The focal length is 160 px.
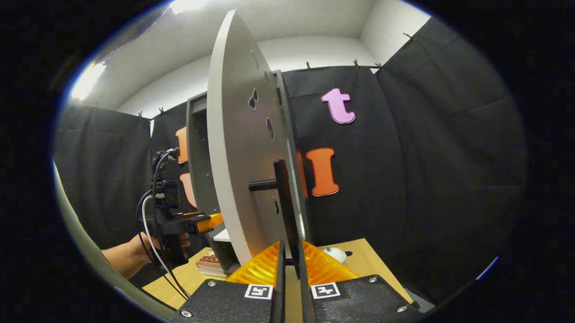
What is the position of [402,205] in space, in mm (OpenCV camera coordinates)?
(827, 348, 894)

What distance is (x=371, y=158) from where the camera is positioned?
37.93 inches

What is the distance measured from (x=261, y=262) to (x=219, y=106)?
15.1 centimetres

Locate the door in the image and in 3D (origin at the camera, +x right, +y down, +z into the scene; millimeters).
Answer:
(239, 160), at (-46, -2, 150)

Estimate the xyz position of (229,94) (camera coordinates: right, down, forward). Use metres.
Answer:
(-0.060, -0.080, 0.147)

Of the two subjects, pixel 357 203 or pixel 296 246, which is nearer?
pixel 296 246

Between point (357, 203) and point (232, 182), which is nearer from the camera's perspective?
point (232, 182)

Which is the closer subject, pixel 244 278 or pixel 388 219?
pixel 244 278

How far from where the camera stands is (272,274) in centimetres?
8.0

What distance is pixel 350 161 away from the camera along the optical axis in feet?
3.210

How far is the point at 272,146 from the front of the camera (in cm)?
30.4

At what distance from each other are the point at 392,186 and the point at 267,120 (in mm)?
1019

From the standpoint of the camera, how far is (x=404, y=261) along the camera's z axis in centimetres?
77.7

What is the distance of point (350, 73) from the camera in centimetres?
106.2

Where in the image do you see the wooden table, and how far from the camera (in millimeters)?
[367, 260], 616 millimeters

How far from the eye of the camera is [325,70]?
1081 mm

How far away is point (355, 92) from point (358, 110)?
0.187 m

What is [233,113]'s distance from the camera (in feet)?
0.498

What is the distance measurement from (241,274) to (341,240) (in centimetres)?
109.2
